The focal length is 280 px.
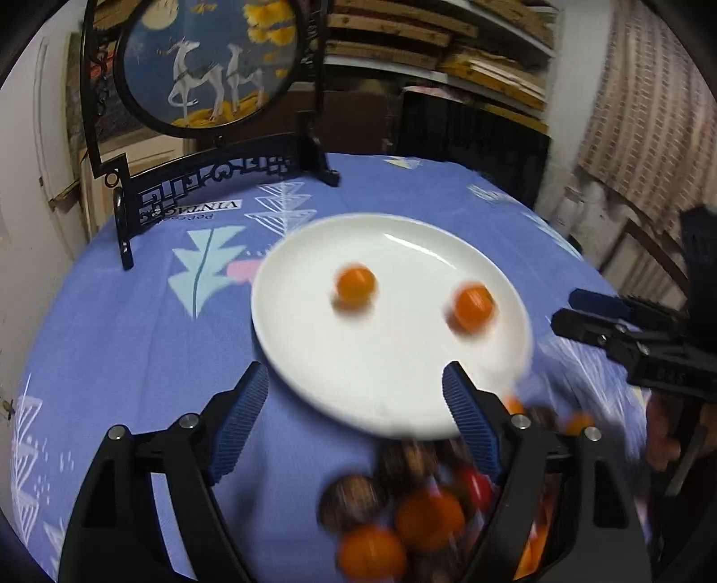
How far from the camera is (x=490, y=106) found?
1.040m

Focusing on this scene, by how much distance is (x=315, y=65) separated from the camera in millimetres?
360

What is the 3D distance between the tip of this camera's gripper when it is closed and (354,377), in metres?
0.080

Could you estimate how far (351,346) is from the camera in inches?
8.99

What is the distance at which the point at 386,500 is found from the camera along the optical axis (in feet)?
0.430

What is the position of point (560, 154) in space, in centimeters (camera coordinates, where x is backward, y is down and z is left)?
(-112.2, -83.0, -121.0)

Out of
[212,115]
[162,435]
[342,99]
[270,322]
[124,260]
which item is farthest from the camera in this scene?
[342,99]

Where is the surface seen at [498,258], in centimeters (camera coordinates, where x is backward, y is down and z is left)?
(-36.2, -5.3, -20.8)

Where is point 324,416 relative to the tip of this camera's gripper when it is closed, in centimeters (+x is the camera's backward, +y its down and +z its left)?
(-5.4, 5.3, 2.2)

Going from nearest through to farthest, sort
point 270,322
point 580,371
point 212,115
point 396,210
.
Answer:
point 270,322, point 580,371, point 212,115, point 396,210

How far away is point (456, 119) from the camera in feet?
3.346

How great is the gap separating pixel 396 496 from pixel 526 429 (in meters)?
0.113

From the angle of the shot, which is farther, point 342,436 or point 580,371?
point 580,371

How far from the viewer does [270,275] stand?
0.785 feet

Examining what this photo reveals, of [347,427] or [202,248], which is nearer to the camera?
[347,427]

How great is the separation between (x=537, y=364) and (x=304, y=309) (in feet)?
0.795

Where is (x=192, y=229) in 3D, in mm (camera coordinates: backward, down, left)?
(-336, -93, 230)

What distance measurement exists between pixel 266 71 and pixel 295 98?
769 millimetres

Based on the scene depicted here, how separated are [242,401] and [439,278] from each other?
259 millimetres

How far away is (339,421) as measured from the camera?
0.183 m

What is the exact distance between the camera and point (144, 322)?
0.714ft

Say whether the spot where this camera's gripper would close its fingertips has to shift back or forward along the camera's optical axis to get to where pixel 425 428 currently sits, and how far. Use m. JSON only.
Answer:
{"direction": "forward", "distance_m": 0.020}

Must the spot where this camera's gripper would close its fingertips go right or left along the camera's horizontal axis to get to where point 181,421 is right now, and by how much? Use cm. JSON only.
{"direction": "left", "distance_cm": 5.5}

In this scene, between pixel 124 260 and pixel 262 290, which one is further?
pixel 124 260

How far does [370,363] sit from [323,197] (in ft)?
1.057

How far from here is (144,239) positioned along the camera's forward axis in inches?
12.19

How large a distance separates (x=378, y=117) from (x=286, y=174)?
0.823m
